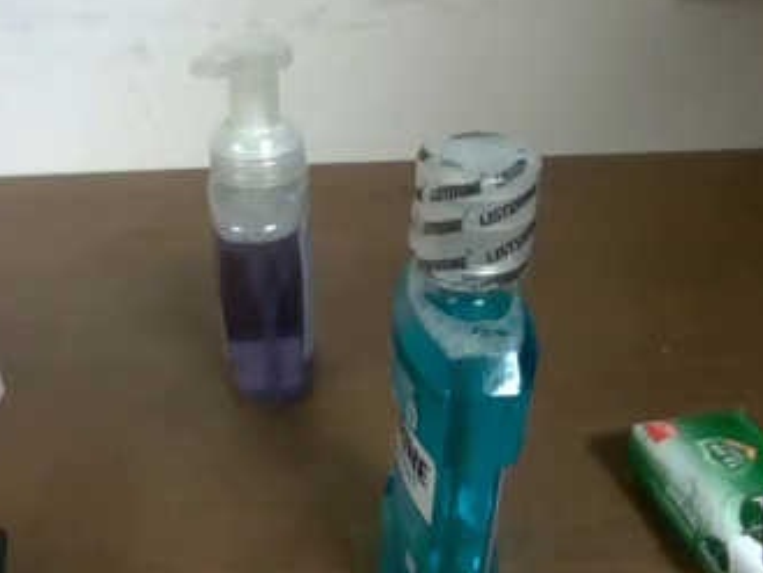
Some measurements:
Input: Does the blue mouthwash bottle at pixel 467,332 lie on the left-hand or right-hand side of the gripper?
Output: Right.
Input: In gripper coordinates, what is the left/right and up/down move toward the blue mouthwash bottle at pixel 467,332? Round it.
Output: 3 centimeters right, 3 centimeters down.
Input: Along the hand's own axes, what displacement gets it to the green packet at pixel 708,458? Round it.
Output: 14 centimeters right, 13 centimeters down, 16 centimeters forward.
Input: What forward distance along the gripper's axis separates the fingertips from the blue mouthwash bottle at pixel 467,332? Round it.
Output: Approx. 9 centimeters.
